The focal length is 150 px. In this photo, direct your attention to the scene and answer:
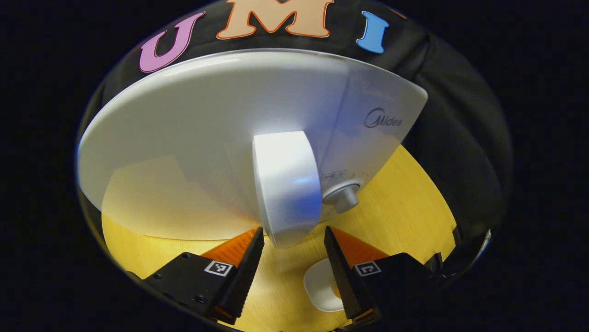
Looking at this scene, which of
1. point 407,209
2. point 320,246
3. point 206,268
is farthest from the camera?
point 407,209

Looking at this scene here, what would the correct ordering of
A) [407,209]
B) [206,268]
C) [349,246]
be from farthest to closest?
[407,209] > [349,246] > [206,268]

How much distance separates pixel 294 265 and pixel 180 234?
7.08 inches

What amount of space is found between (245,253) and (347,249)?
74mm

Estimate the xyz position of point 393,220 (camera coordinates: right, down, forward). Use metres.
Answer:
(0.213, 0.124, 0.245)

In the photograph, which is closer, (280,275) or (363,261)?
(363,261)

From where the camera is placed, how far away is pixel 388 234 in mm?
225

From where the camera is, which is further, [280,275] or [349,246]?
[280,275]

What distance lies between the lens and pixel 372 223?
240mm

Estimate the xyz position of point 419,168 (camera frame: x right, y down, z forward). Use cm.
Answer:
(40.2, -0.4, 34.6)

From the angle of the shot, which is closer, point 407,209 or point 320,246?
point 320,246

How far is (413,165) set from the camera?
1.150ft

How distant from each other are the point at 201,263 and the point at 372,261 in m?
0.10

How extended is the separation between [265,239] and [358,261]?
166mm

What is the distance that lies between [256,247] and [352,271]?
0.271ft

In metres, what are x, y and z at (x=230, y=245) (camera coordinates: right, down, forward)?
(-0.050, 0.068, 0.094)

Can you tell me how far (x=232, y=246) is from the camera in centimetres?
9.3

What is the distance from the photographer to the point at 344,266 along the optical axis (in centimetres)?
6.5

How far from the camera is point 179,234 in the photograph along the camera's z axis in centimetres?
14.6

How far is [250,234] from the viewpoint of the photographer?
0.393ft

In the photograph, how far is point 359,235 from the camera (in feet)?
0.74

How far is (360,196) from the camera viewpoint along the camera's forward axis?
0.28 m

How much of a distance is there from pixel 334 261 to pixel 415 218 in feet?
1.02
